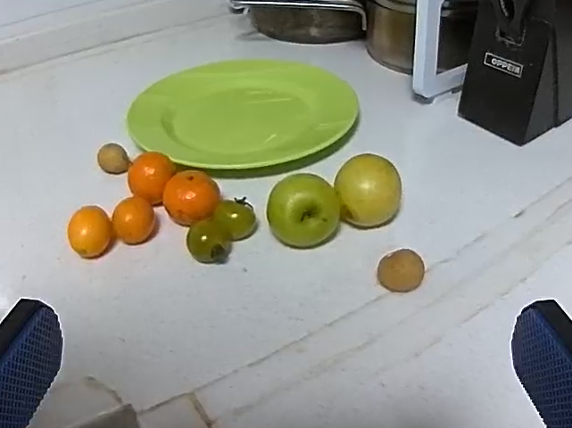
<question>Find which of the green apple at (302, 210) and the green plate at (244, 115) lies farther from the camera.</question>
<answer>It's the green plate.</answer>
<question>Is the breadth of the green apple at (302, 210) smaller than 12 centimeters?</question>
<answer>yep</answer>
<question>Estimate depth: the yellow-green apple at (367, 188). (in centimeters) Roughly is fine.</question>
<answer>That's 37 centimeters.</answer>
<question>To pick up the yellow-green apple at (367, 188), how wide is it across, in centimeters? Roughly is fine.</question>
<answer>About 5 centimeters.</answer>
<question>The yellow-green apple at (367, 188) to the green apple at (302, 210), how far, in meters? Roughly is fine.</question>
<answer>Roughly 0.05 meters.</answer>
